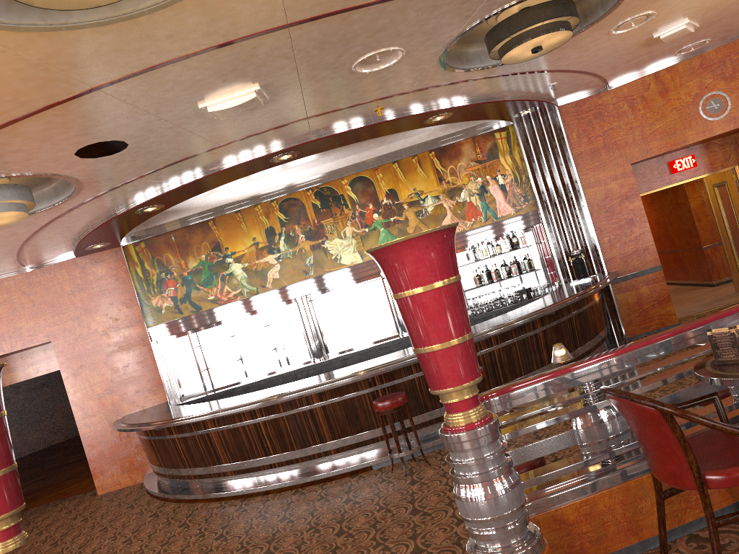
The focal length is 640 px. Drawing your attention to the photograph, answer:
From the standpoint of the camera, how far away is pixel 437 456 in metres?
6.51

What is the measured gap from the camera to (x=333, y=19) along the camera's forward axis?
417 cm

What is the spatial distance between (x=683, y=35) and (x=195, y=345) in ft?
25.8

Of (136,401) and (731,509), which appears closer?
(731,509)

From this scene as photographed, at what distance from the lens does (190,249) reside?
9874 mm

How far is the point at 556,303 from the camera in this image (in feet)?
24.5

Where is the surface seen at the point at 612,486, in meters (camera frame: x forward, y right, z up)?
(2.85, 1.08, -0.89)

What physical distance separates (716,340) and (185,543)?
5243 millimetres

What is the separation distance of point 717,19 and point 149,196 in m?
6.77

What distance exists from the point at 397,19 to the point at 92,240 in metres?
5.93

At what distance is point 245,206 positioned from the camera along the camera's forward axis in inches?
384

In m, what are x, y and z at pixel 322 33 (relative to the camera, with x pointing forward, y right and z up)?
(4.33, -0.32, 1.71)

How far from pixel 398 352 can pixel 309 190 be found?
3.57 m

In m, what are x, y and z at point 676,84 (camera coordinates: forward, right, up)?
(8.80, 4.22, 2.78)

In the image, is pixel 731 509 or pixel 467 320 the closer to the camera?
pixel 467 320

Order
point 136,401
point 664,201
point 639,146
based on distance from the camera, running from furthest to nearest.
point 664,201
point 136,401
point 639,146

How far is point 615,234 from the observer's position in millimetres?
9262

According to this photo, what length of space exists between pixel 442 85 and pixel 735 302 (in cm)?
620

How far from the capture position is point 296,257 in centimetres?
979

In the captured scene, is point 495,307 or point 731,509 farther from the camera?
point 495,307

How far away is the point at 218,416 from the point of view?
6901 mm

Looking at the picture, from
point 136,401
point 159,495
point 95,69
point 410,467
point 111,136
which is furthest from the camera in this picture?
point 136,401

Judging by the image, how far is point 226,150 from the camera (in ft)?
21.3
